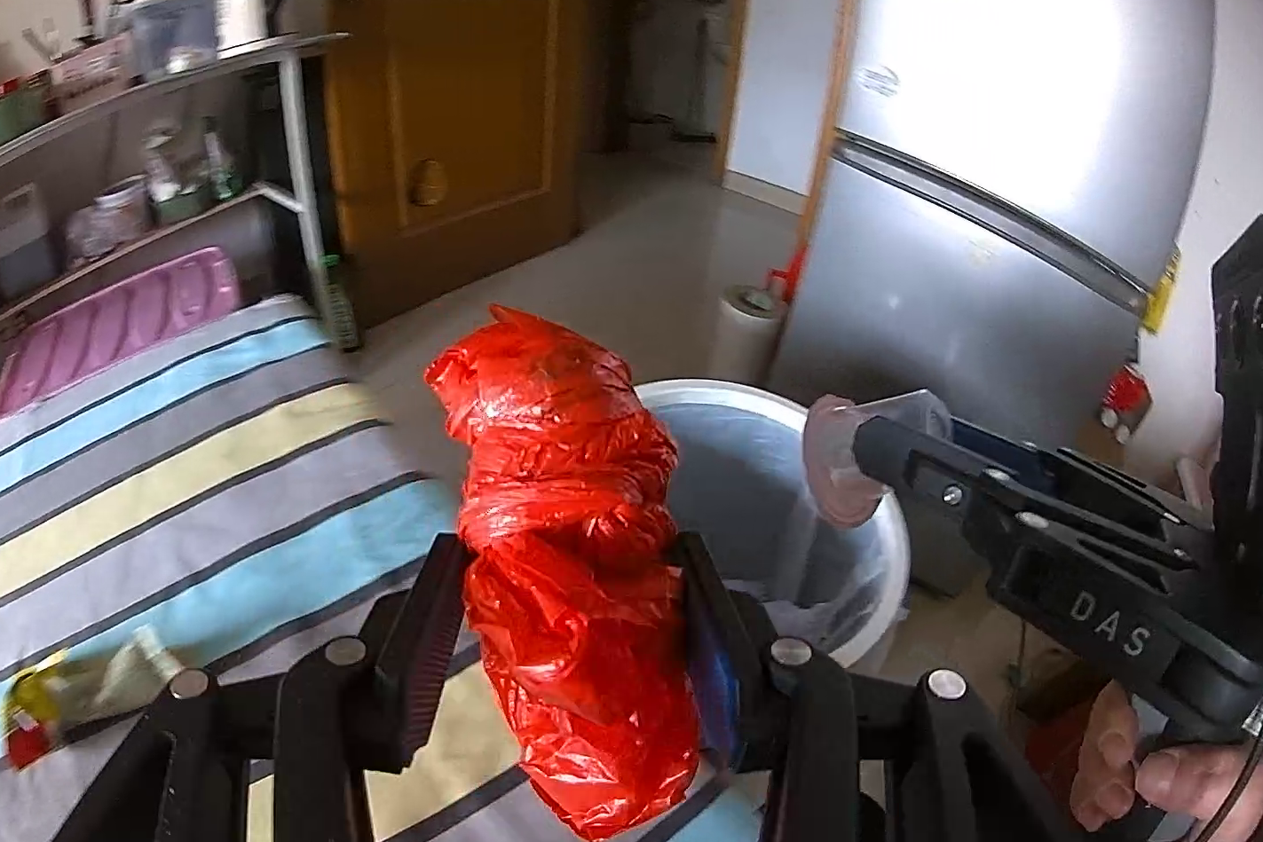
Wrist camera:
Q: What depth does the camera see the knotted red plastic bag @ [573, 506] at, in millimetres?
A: about 98mm
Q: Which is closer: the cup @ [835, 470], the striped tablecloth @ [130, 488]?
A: the cup
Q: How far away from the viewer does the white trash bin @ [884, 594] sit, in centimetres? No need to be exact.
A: about 27cm
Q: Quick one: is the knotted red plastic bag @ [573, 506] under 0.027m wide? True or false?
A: false
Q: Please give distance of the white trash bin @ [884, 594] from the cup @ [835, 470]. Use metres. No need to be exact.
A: about 0.18m
